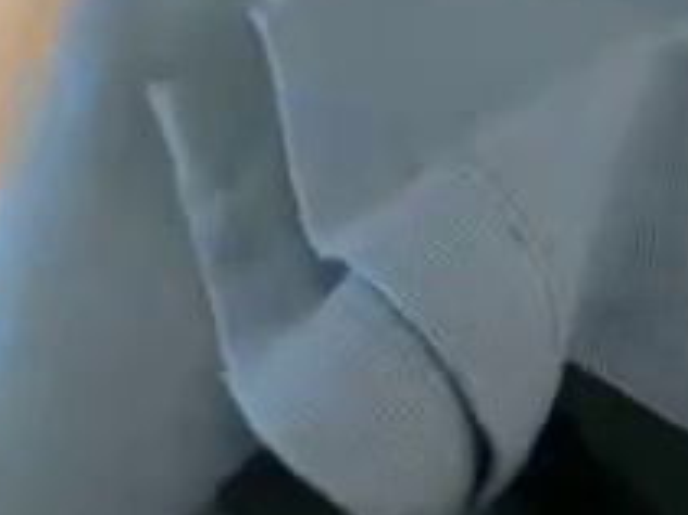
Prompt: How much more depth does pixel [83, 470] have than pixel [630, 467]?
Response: ~5.2cm

